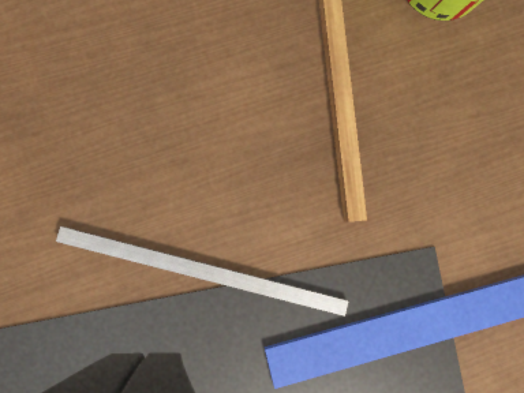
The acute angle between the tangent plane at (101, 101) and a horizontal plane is 0 degrees.
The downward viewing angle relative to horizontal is 84 degrees.
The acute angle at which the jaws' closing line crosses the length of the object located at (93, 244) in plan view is 15 degrees.
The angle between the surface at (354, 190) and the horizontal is 0 degrees.
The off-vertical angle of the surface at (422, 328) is 90 degrees.
